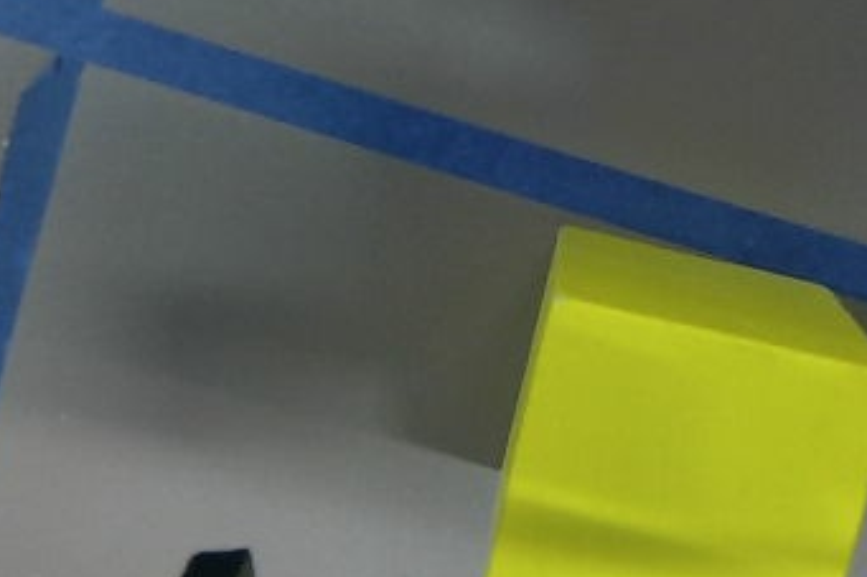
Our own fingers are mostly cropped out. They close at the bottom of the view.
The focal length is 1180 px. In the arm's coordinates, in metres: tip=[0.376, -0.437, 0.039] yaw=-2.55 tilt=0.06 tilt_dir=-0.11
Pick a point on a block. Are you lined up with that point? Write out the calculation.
Block: at (685, 461)
Going straight down, the gripper lands at: (606, 569)
Gap right in the image ~ 0.010 m
Gap up in the image ~ 0.017 m
Image right, in the arm's axes = (cos(yaw), sin(yaw)) = (cos(-2.55), sin(-2.55)) = (-0.830, -0.558)
Image up, in the arm's axes = (-sin(yaw), cos(yaw)) = (0.558, -0.830)
Move = gap right * image right + gap up * image up = 0.010 * (-0.830, -0.558) + 0.017 * (0.558, -0.830) = (0.001, -0.020) m
Target = tip + move = (0.376, -0.437) + (0.001, -0.020) = (0.377, -0.457) m
Length of the move = sqrt(0.001**2 + (-0.020)**2) = 0.02002 m
Lined up (within 0.02 m)? 0.02002 >= 0.02, so no
